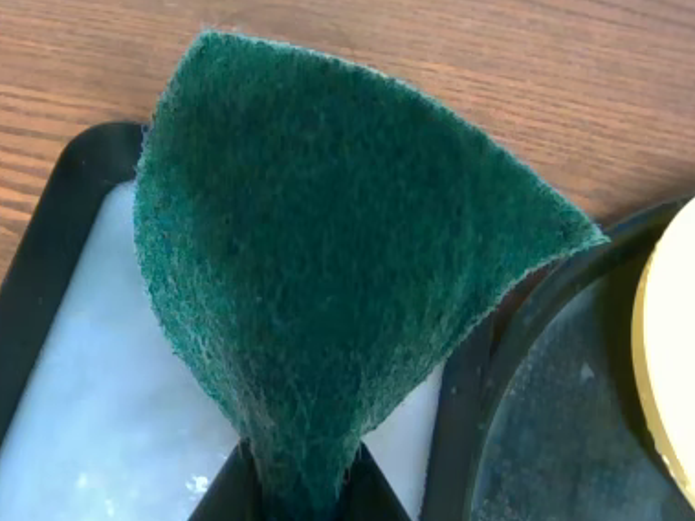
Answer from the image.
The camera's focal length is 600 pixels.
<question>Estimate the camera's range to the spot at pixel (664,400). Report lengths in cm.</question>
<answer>Roughly 25.6cm.</answer>
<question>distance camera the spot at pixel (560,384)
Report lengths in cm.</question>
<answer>Roughly 26.9cm.</answer>
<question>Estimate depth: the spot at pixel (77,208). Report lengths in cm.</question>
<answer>Roughly 25.6cm.</answer>
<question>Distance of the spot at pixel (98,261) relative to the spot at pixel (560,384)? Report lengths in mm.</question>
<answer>Roughly 214mm.</answer>
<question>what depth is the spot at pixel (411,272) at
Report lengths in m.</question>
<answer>Roughly 0.077m.</answer>
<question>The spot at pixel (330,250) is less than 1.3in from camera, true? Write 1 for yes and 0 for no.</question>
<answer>0</answer>
